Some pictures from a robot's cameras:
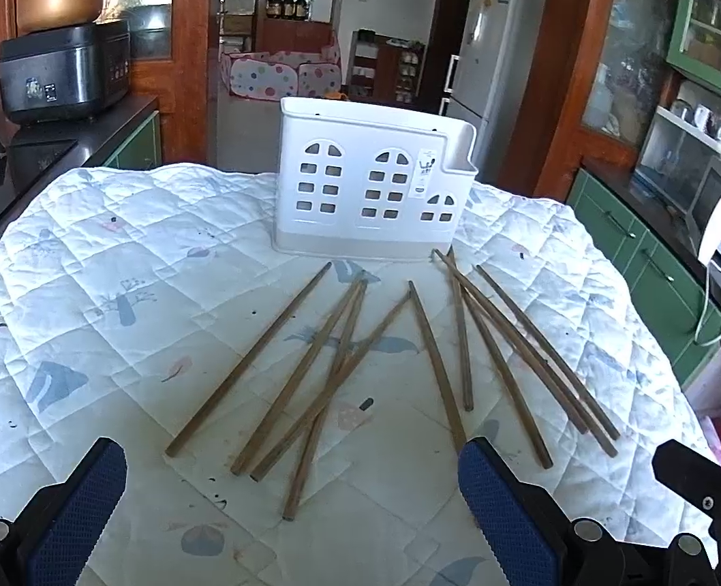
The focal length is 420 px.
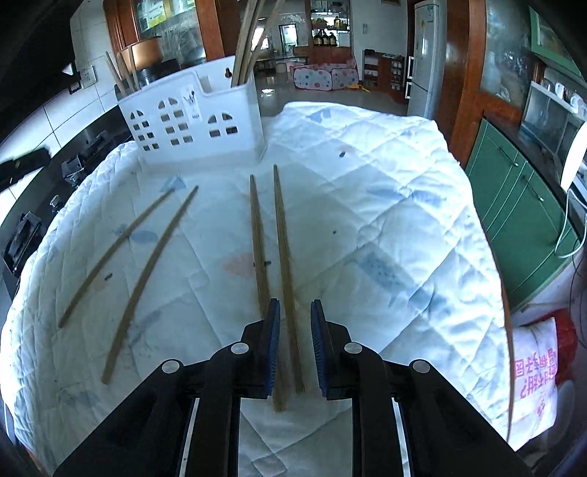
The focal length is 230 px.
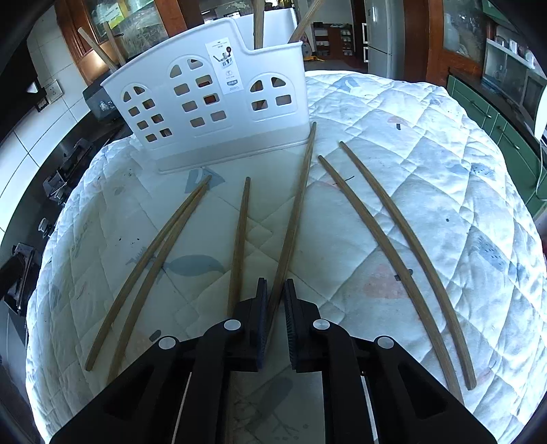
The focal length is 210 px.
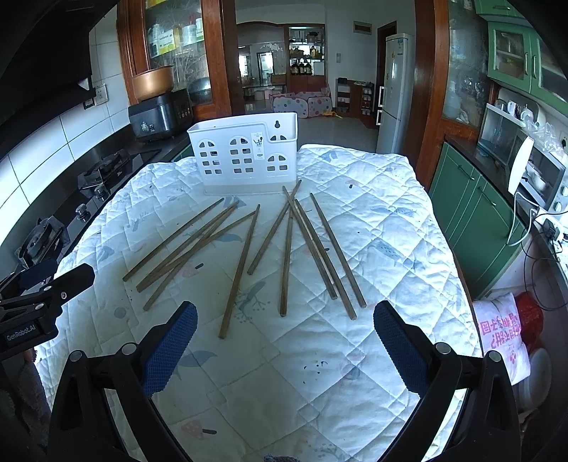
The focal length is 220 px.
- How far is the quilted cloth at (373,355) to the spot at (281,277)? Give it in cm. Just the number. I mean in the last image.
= 15
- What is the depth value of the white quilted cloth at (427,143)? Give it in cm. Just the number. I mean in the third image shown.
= 18
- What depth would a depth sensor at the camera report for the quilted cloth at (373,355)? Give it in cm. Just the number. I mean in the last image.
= 20
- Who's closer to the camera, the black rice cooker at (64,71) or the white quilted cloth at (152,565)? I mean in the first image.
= white quilted cloth
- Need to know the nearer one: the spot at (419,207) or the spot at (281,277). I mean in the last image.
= spot at (281,277)
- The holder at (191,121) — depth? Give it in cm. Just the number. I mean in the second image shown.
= 22
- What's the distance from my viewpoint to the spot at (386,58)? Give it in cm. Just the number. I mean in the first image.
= 391
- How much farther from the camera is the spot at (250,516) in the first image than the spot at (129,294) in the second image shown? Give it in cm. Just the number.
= 3
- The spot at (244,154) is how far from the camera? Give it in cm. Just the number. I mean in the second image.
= 27
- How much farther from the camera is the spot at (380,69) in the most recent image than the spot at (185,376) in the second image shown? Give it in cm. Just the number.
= 276
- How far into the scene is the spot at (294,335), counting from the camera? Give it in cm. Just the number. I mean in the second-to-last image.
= 8
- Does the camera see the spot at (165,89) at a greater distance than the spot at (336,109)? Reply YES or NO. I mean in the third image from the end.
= NO
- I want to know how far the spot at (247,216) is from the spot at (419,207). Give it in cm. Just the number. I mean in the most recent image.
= 32
